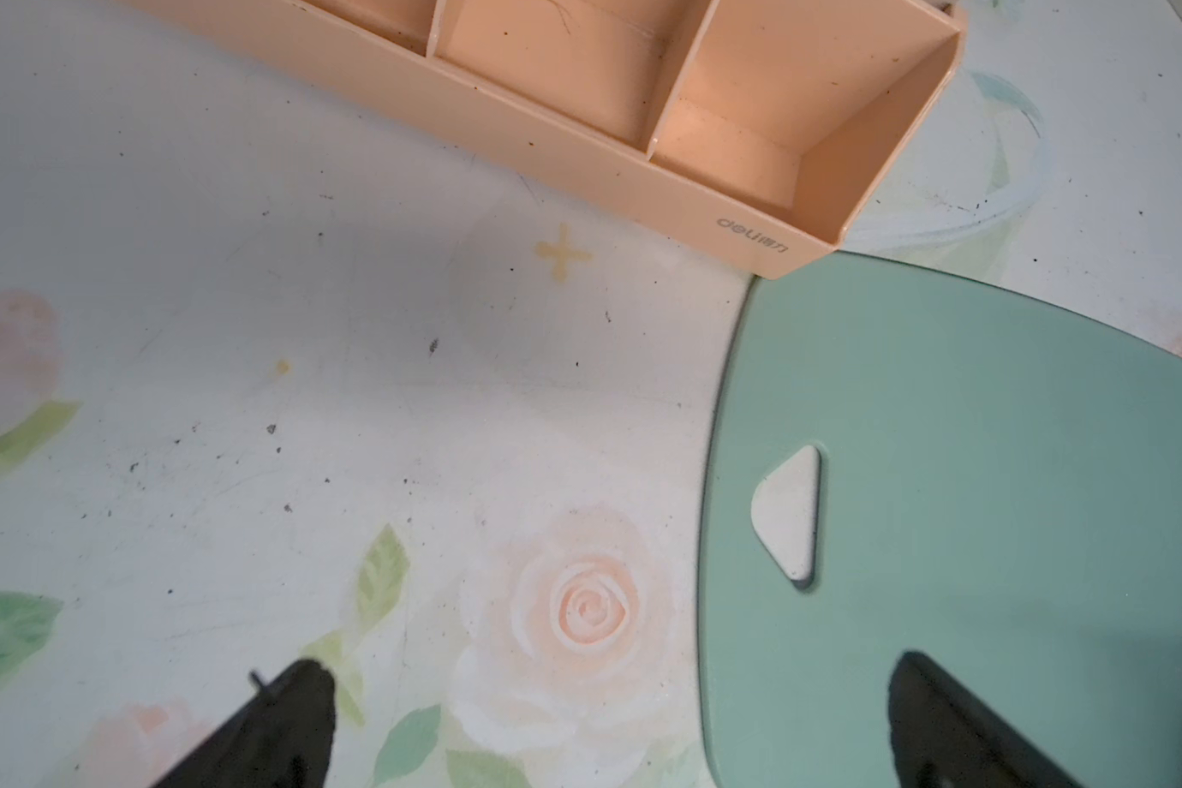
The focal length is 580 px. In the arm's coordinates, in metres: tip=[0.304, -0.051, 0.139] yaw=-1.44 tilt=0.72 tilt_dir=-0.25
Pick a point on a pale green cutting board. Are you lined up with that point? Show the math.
Pale green cutting board: at (1006, 428)
Going straight down, the gripper lands at: (506, 532)
Error right in the picture ≈ 0.254 m
Error up in the picture ≈ 0.038 m
Picture right, in the arm's axes = (cos(yaw), sin(yaw)) = (cos(-1.44), sin(-1.44)) = (0.130, -0.991)
Picture up, in the arm's axes = (-sin(yaw), cos(yaw)) = (0.991, 0.130)
Move = error right × picture right + error up × picture up = 0.254 × (0.130, -0.991) + 0.038 × (0.991, 0.130) = (0.071, -0.247) m
New position = tip + move = (0.304, -0.051) + (0.071, -0.247) = (0.375, -0.298) m
Length of the move = √(0.071² + (-0.247)²) = 0.257 m
Lined up (within 0.02 m)? 0.257 ≥ 0.02, so no
